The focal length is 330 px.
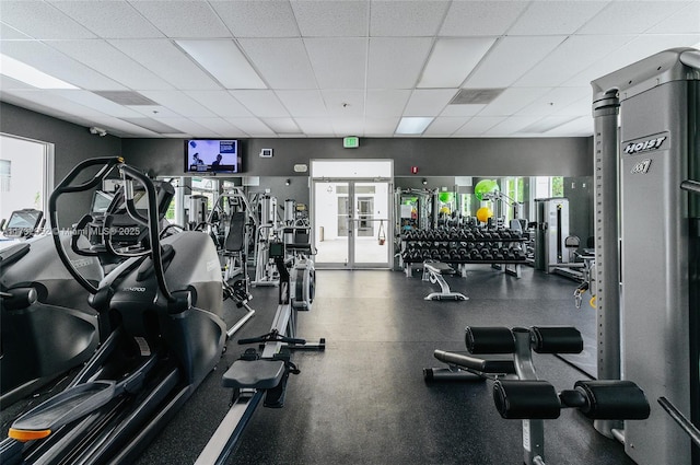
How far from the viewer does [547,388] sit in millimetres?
1161

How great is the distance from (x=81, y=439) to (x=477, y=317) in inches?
136

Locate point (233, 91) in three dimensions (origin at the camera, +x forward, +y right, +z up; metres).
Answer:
(4.24, -1.50, 1.81)

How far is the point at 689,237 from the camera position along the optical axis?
1310mm

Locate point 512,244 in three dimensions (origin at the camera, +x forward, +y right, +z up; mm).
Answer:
(5457, 2685, -199)

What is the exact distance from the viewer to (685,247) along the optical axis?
1312 millimetres

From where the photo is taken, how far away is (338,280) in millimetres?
5801

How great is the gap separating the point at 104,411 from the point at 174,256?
857 millimetres

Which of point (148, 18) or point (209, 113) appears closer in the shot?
point (148, 18)

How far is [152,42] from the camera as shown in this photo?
9.95ft

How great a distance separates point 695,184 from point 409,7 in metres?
2.19

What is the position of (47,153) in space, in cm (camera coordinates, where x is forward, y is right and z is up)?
(528, -484, 126)

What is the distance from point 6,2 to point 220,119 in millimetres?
3026

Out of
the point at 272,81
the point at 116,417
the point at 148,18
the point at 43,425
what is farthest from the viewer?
the point at 272,81

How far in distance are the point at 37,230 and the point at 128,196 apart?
102 inches

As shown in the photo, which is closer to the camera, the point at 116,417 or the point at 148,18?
the point at 116,417

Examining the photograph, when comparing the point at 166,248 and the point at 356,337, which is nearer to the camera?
the point at 166,248

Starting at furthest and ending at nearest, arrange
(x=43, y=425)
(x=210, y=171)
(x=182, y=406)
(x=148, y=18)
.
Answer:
(x=210, y=171) → (x=148, y=18) → (x=182, y=406) → (x=43, y=425)

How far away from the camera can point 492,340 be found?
164 cm

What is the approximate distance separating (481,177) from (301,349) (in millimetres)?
5613

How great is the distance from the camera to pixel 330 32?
2854 mm

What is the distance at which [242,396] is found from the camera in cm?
176

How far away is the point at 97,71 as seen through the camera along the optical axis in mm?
3666
